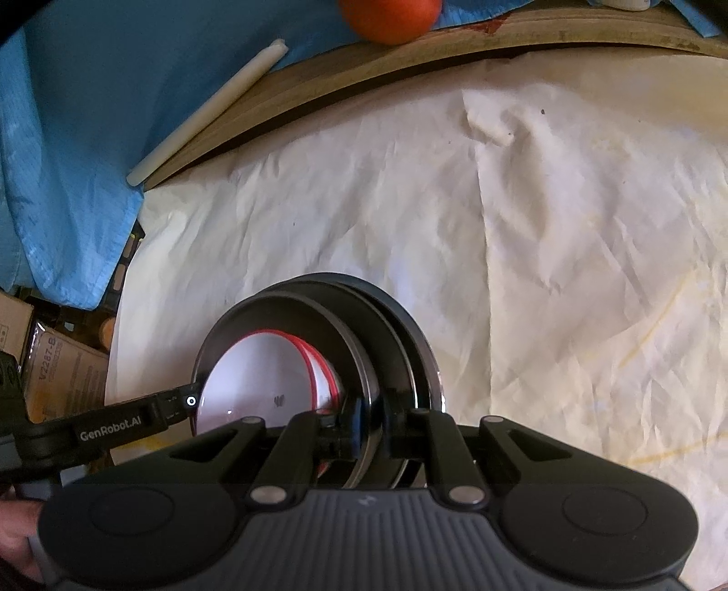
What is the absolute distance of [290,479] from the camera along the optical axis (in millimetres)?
60

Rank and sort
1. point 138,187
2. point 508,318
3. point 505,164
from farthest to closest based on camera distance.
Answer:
point 138,187 → point 505,164 → point 508,318

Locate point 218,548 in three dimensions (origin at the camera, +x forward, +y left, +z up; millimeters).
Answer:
(39, 23, -36)

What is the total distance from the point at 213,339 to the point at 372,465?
0.11 metres

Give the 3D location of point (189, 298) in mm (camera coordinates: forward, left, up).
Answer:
(308, 180, 17)

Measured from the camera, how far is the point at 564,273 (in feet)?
0.54

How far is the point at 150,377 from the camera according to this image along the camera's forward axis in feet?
0.99

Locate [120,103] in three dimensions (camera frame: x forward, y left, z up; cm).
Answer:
(22.9, 25.9, 22.2)

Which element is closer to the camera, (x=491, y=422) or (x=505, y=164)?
(x=491, y=422)

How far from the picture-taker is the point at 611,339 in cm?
14.3

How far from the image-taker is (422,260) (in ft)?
0.68

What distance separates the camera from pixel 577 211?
167 mm

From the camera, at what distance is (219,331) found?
177mm

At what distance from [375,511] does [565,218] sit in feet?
0.62

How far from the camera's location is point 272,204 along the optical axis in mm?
288

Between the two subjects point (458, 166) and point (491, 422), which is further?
point (458, 166)

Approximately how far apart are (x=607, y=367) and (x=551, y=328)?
0.04m

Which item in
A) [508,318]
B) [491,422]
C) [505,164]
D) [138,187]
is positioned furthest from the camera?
[138,187]

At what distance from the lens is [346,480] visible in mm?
130

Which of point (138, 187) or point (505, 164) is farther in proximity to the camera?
point (138, 187)

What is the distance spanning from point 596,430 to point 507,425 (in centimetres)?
9.6

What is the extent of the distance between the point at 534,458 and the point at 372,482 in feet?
0.27

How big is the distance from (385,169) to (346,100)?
91 millimetres
